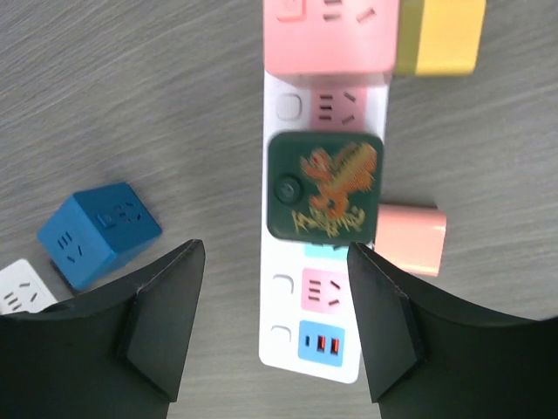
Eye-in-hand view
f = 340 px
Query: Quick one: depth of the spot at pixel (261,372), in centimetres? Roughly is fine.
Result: 31 cm
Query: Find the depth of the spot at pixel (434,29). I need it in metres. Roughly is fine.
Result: 0.19 m
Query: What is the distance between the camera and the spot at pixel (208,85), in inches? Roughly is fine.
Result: 10 in
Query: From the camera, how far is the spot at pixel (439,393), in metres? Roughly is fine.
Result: 0.07 m
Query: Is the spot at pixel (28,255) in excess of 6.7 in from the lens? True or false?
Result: true
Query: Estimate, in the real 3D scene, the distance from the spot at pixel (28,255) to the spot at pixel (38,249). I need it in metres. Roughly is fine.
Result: 0.02 m
